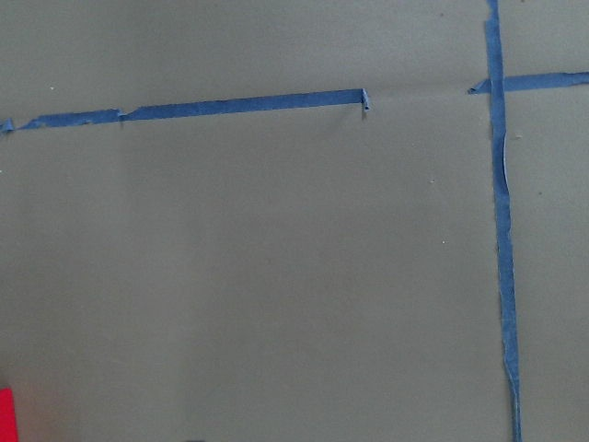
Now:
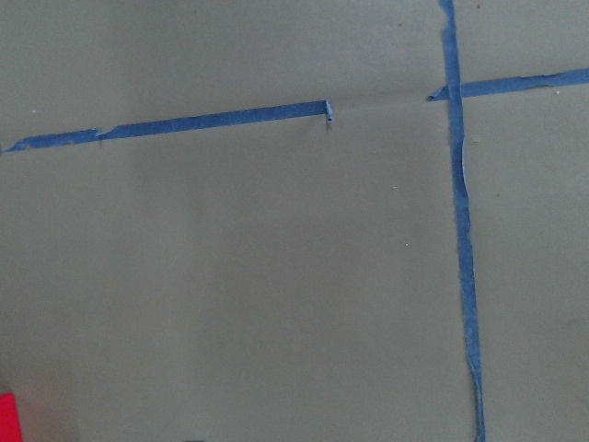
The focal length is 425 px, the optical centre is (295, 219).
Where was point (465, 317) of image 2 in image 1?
[503, 320]
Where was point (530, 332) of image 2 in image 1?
[571, 339]
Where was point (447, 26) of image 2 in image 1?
[490, 18]
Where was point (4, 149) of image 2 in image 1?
[18, 127]
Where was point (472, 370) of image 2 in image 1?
[509, 378]
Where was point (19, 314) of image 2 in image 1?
[22, 303]
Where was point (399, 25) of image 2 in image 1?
[442, 15]
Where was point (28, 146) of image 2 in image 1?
[43, 124]
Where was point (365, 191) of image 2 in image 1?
[401, 185]
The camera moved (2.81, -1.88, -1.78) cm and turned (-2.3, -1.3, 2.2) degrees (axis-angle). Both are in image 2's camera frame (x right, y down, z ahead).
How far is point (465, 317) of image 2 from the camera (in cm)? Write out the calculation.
In image 1: (503, 320)
Lens distortion: small
Corrected for the turn = (503, 320) rotated by (2.3, 1.3, -2.2) degrees = (517, 295)
Shift in x = 517 − 465 = 52 px
Pixels from centre = 517 − 295 = 222 px
Depth = (focal length × move right − pixels from centre × move ahead) ÷ shift = (425 × 2.81 − 222 × (-1.78)) ÷ 52 = (1194.25 − (-395.16)) ÷ 52 = 1589.41 ÷ 52 = 30.6 cm
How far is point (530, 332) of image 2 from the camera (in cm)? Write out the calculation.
In image 1: (571, 339)
Lens distortion: small
Corrected for the turn = (571, 339) rotated by (2.3, 1.3, -2.2) degrees = (586, 312)
Shift in x = 586 − 530 = 56 px
Pixels from centre = 586 − 295 = 291 px
Depth = (focal length × move right − pixels from centre × move ahead) ÷ shift = (425 × 2.81 − 291 × (-1.78)) ÷ 56 = (1194.25 − (-517.98)) ÷ 56 = 1712.23 ÷ 56 = 30.6 cm
